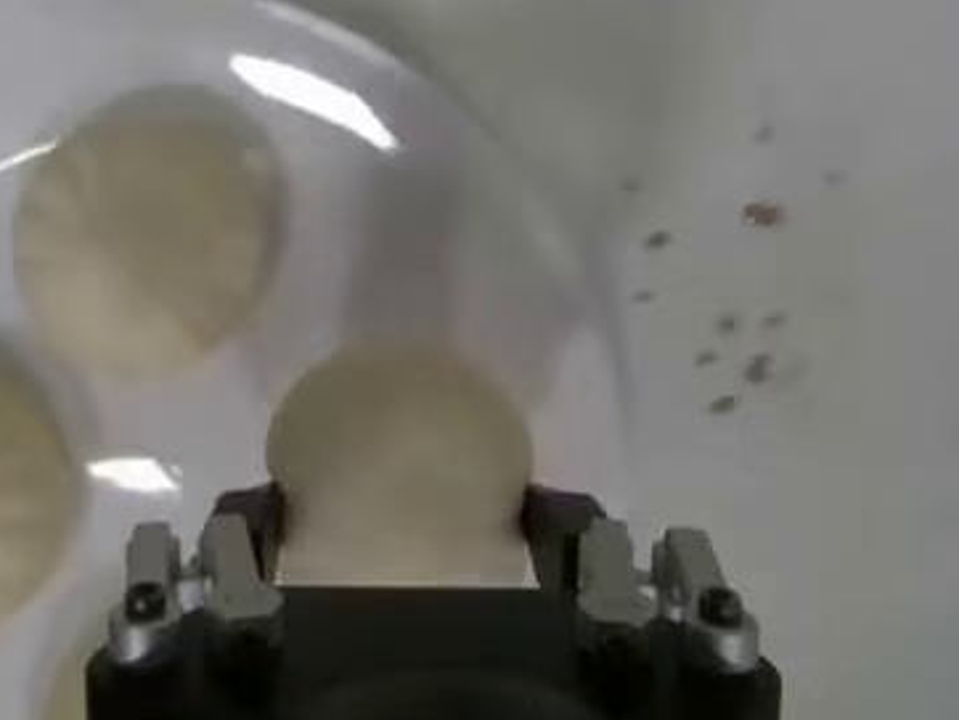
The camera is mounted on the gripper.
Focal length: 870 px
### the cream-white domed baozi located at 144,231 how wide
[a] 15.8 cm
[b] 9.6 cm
b

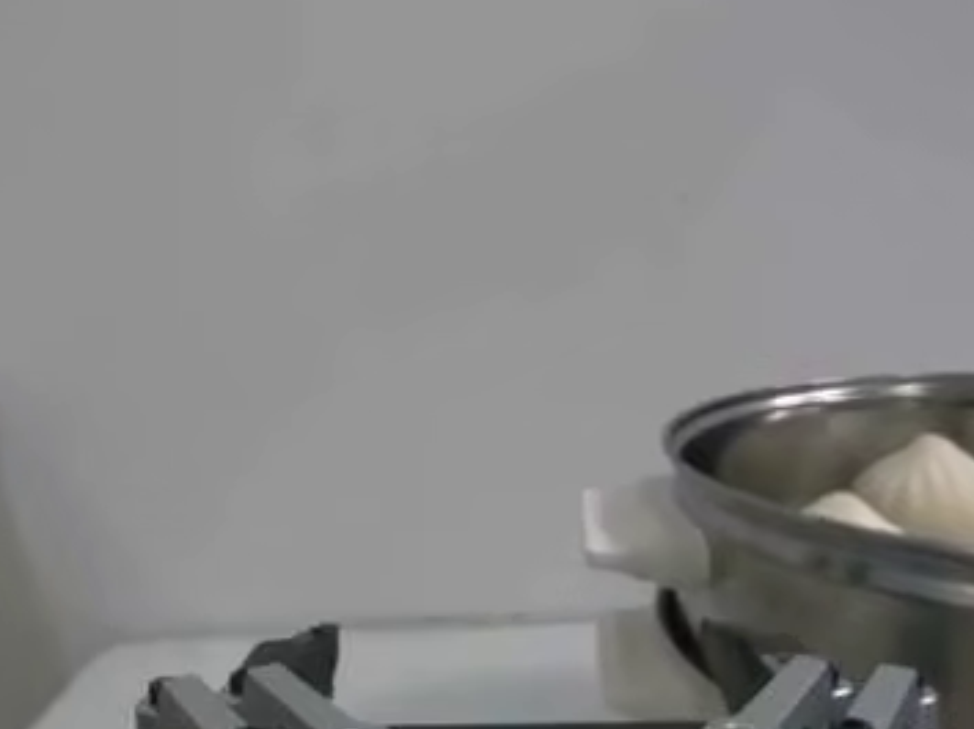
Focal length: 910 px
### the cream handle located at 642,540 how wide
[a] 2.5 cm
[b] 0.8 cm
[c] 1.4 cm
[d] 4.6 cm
d

